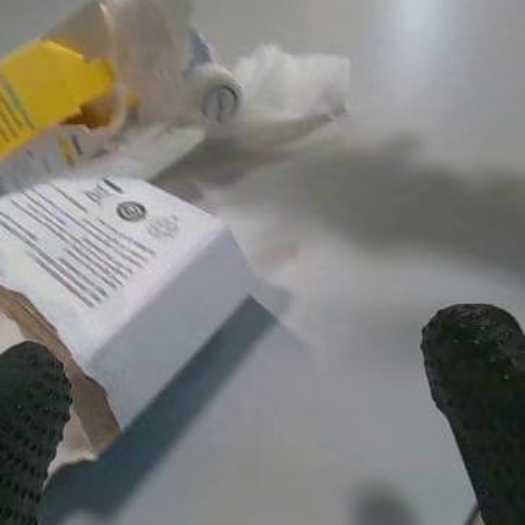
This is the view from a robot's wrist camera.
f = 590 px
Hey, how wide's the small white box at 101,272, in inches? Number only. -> 3.0
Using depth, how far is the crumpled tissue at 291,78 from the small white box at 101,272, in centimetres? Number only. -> 18.9
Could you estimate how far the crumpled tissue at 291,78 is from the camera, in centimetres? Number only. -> 30.8
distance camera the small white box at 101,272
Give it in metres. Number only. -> 0.178
